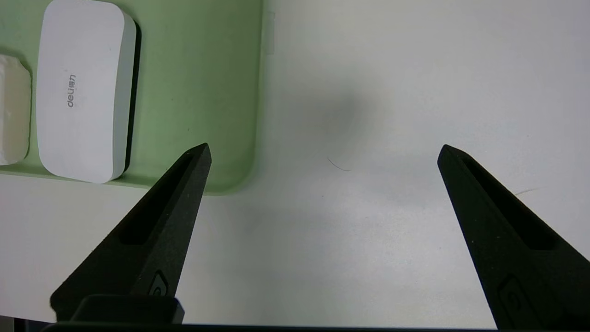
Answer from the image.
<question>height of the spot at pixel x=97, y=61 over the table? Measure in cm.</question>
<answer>It's 3.0 cm up.</answer>
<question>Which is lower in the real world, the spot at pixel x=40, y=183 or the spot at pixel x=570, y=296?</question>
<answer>The spot at pixel x=40, y=183 is lower.</answer>
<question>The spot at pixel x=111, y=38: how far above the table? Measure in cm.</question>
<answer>It's 2.9 cm up.</answer>
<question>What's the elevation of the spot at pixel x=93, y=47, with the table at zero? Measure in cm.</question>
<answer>It's 3.0 cm up.</answer>
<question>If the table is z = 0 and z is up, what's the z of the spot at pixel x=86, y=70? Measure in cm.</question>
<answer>It's 3.1 cm up.</answer>
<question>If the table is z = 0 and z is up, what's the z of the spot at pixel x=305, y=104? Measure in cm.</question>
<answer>It's 0.0 cm up.</answer>
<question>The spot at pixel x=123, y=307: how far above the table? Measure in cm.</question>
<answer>Its height is 17.9 cm.</answer>
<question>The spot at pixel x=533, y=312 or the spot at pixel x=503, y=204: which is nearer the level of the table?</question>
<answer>The spot at pixel x=503, y=204 is lower.</answer>
